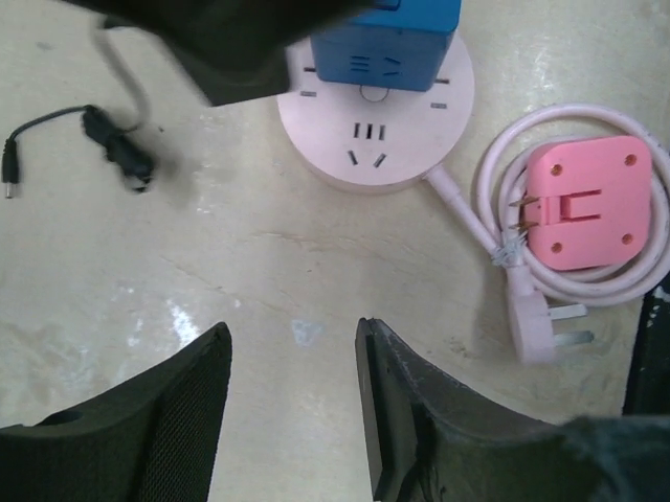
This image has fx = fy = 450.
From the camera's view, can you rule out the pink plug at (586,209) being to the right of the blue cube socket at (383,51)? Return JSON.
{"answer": "no"}
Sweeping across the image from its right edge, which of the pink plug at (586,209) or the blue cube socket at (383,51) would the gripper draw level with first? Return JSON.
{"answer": "the pink plug"}
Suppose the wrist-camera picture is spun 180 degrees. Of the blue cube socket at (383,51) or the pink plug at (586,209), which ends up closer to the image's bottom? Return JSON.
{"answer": "the blue cube socket"}
